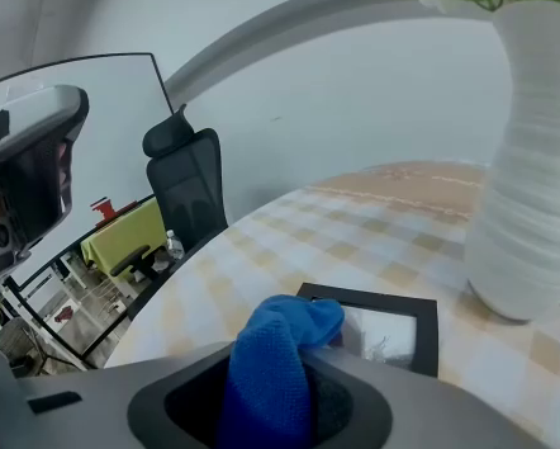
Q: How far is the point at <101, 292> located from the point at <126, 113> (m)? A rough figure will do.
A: Around 2.30m, point to point.
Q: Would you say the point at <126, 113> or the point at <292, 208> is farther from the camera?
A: It would be the point at <126, 113>.
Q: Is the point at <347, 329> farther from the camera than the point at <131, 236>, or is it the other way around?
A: I'd go with the point at <131, 236>.
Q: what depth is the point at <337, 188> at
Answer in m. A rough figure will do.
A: Roughly 0.43m from the viewpoint.
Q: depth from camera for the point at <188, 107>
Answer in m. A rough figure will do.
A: That's 1.23m.
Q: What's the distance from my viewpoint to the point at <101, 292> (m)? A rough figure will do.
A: Around 1.80m.
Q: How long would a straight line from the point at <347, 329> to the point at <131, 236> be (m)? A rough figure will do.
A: Close to 1.65m.
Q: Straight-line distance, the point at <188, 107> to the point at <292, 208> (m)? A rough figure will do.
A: It's about 1.37m.
